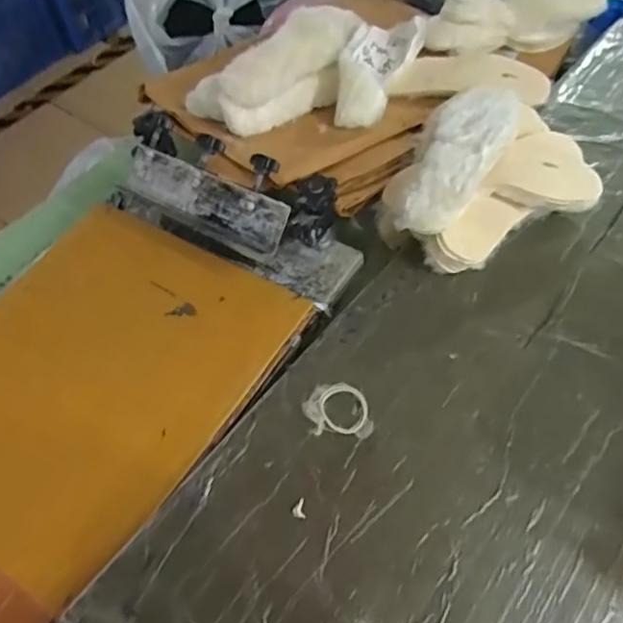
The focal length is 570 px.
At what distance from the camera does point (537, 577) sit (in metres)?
0.500

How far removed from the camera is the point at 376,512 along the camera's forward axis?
53.4 centimetres

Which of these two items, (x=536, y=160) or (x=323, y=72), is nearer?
(x=536, y=160)

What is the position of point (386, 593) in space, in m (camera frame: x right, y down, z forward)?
(0.066, 0.248, 0.496)

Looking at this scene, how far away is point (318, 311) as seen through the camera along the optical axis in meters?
0.661

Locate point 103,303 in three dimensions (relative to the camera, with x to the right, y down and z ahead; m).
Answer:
(-0.256, -0.010, 0.692)

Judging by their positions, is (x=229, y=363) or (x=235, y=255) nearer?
(x=229, y=363)

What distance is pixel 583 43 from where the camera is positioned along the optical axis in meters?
0.954

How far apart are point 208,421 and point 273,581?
0.177m

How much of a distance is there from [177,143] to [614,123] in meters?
0.618

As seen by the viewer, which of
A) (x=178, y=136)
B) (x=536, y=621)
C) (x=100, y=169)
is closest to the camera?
(x=536, y=621)

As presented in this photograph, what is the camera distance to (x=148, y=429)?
24.23 inches

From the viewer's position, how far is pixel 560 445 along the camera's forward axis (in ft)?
1.851

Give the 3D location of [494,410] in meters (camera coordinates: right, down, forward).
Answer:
(0.190, 0.102, 0.588)

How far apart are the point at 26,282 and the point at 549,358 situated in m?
0.640

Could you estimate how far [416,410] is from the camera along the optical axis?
1.932 ft

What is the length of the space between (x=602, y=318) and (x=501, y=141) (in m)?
0.236

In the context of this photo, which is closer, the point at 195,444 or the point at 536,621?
the point at 536,621

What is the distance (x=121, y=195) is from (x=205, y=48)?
51.3cm

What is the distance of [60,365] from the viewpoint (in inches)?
25.81

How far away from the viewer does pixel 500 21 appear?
87.2 centimetres

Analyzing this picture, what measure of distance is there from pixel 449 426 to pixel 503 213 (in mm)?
268

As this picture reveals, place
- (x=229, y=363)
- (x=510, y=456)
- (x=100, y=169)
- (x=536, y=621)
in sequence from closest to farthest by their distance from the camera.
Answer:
(x=536, y=621), (x=510, y=456), (x=229, y=363), (x=100, y=169)
